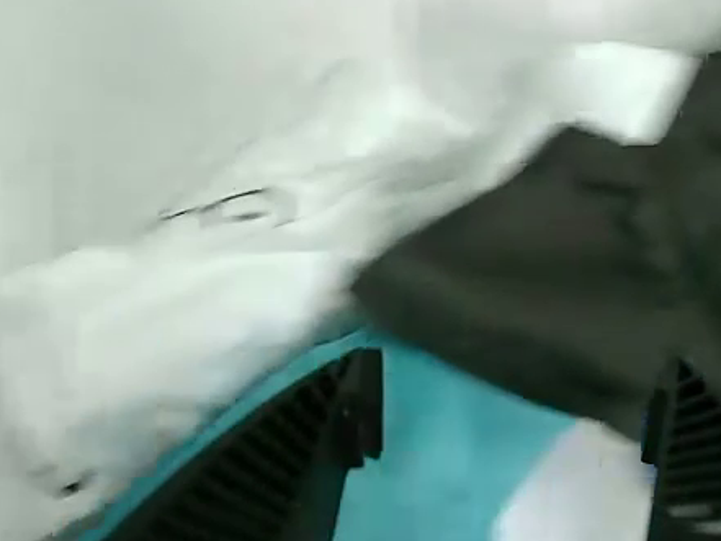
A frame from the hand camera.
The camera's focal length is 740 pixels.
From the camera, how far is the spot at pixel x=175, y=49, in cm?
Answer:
31.4cm
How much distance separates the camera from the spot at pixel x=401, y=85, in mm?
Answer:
288mm
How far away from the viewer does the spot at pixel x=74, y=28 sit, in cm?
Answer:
32.6cm
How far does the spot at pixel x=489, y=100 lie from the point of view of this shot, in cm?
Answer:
28.2cm
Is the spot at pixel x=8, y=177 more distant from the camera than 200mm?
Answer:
yes
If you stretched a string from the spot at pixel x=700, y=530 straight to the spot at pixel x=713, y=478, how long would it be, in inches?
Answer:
0.4in
